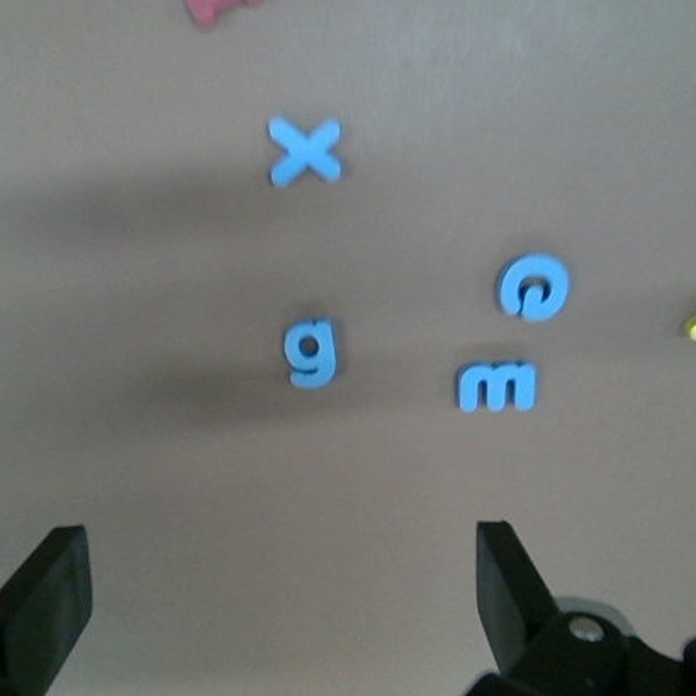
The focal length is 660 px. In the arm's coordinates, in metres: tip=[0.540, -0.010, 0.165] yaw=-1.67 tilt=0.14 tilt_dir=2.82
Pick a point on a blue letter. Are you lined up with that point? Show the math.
Blue letter: at (311, 343)
Going straight down, the gripper lands at: (311, 338)
Offset right in the image ≈ -0.001 m
Offset up in the image ≈ -0.004 m
Image right, in the arm's axes = (cos(yaw), sin(yaw)) = (cos(-1.67), sin(-1.67)) = (-0.099, -0.995)
Image up, in the arm's axes = (-sin(yaw), cos(yaw)) = (0.995, -0.099)
Move = offset right * image right + offset up * image up = -0.001 * (-0.099, -0.995) + (-0.004) * (0.995, -0.099) = (-0.004, 0.001) m
Target = tip + move = (0.540, -0.010) + (-0.004, 0.001) = (0.536, -0.009) m
Length of the move = sqrt((-0.004)^2 + 0.001^2) = 0.004 m
Lined up (within 0.02 m)? 0.004 < 0.02, so yes
